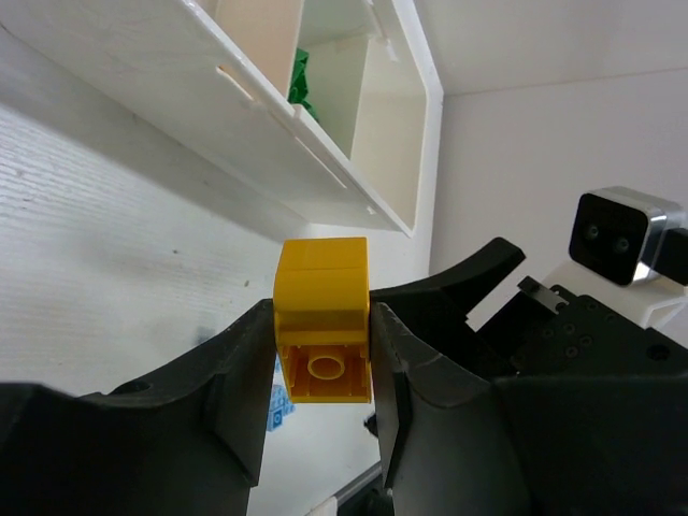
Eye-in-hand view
[request] Depth reading at the point at (170, 131)?
[reply] Depth: 22.1 cm.
[request] Depth reading at the point at (511, 77)?
[reply] Depth: 83.1 cm.
[request] Depth reading at the point at (441, 280)?
[reply] Depth: 22.9 cm.
[request] Depth reading at the point at (556, 244)?
[reply] Depth: 77.4 cm.
[request] Depth reading at the point at (269, 26)?
[reply] Depth: 22.8 cm.
